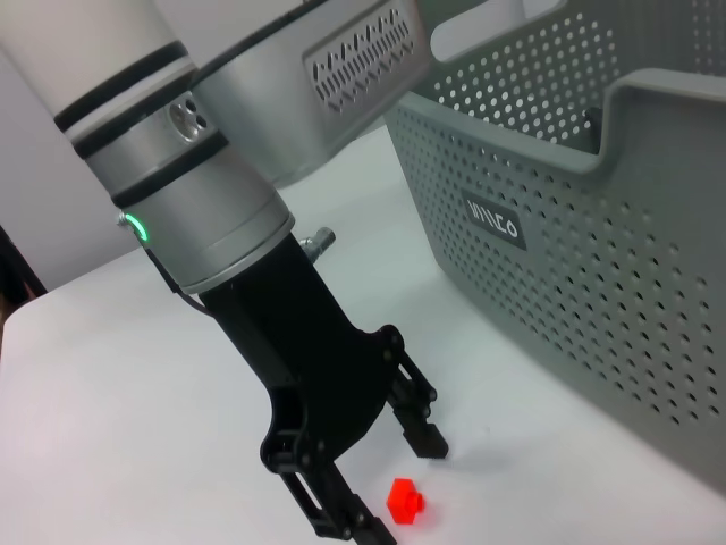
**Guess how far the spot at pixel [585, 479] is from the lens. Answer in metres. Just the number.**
0.323

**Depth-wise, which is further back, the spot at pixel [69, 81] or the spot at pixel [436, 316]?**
spot at pixel [436, 316]

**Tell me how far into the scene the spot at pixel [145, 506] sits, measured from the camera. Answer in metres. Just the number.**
0.411

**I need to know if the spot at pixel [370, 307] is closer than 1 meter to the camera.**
yep

